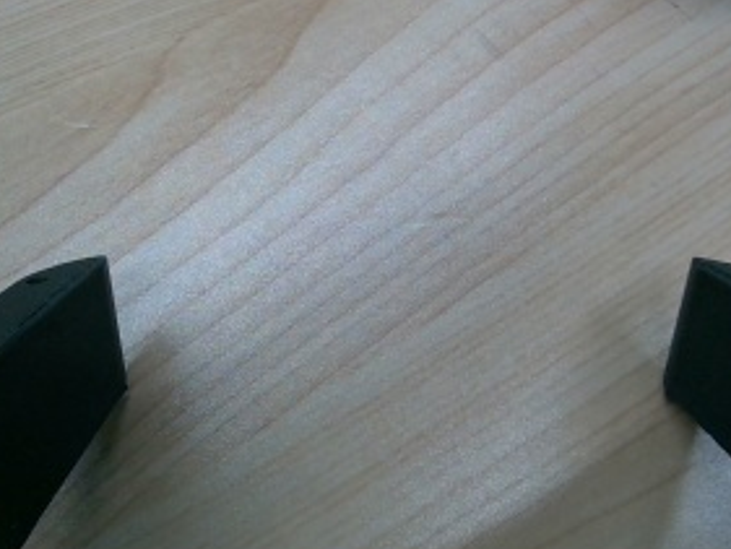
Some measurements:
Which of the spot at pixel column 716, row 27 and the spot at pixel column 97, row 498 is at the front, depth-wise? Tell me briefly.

Looks like the spot at pixel column 97, row 498.

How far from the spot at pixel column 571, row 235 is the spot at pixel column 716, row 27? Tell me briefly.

My estimate is 2.8in.

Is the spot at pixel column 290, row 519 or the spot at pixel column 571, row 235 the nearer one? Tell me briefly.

I'd say the spot at pixel column 290, row 519.

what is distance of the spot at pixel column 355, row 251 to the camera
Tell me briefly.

That's 4.2in.

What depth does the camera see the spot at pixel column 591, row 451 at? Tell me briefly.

Roughly 3.6in from the viewpoint.

